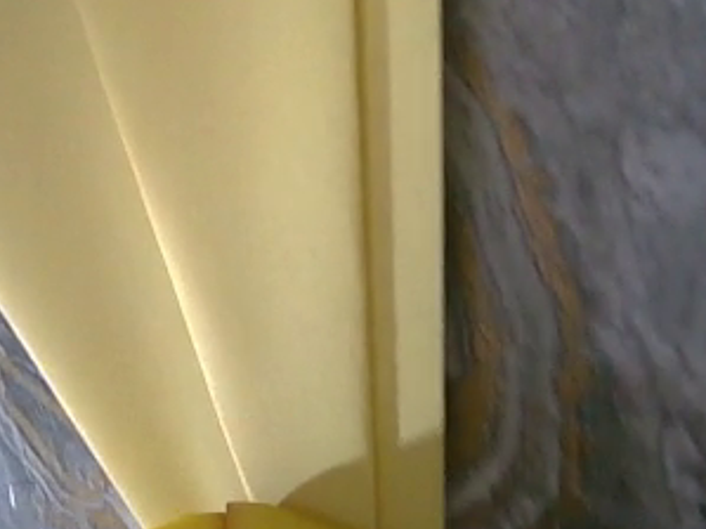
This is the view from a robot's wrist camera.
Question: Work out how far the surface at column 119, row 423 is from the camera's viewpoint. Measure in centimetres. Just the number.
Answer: 10.2

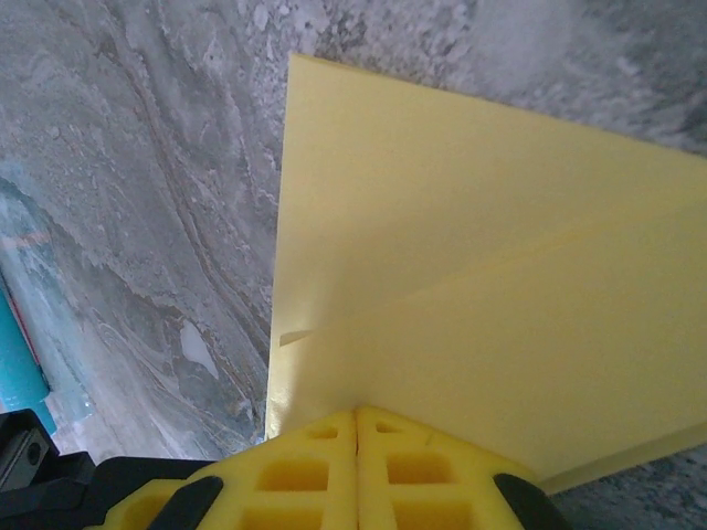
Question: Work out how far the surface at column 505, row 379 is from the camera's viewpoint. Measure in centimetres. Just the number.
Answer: 6.5

